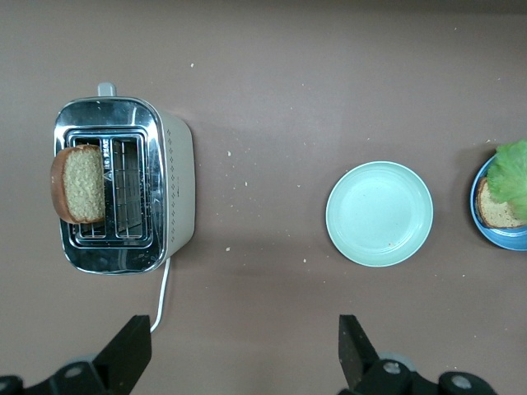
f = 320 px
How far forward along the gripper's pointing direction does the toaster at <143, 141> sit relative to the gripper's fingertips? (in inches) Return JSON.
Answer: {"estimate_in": 11}
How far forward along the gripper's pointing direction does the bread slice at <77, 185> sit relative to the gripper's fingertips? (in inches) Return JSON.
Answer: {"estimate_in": 10}
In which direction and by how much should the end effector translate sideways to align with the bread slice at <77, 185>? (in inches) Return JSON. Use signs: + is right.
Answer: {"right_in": -9}
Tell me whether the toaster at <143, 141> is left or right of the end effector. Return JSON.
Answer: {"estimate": "left"}
